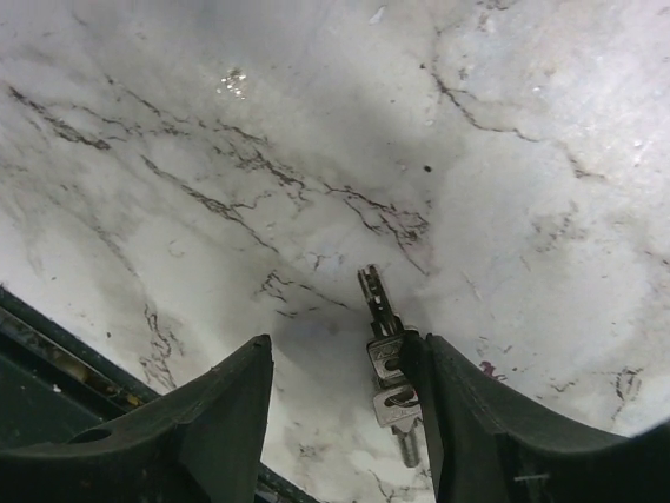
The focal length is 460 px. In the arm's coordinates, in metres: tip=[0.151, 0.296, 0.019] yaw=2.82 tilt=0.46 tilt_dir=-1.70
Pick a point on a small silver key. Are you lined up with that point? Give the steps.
Small silver key: pixel (397, 401)
Spot straight below the gripper: (349, 335)
Offset right in the picture: about 0.016 m
Offset up in the picture: about -0.024 m
Picture right, in the arm's axes = (cos(yaw), sin(yaw)) = (cos(2.82), sin(2.82)) = (-0.949, 0.316)
Picture up, in the arm's axes = (-sin(yaw), cos(yaw)) = (-0.316, -0.949)
Move = offset right * picture right + offset up * picture up = 0.016 * (-0.949, 0.316) + (-0.024) * (-0.316, -0.949) = (-0.008, 0.028) m
New position = tip + move = (0.151, 0.296) + (-0.008, 0.028) = (0.143, 0.324) m
Length of the move = sqrt((-0.008)^2 + 0.028^2) = 0.029 m
Lined up (within 0.02 m)? 0.029 >= 0.02, so no
